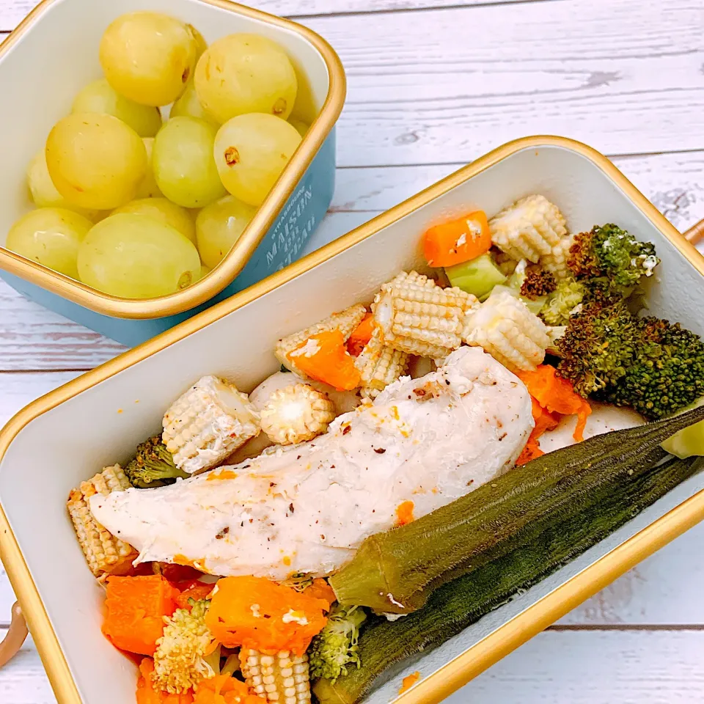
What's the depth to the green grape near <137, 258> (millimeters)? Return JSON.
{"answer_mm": 271}
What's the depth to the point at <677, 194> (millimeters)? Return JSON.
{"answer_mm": 334}
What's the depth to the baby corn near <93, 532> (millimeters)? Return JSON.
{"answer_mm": 263}
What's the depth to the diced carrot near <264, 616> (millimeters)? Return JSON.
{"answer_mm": 251}
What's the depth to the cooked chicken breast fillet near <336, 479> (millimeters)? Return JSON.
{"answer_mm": 262}
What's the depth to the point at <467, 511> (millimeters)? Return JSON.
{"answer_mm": 256}
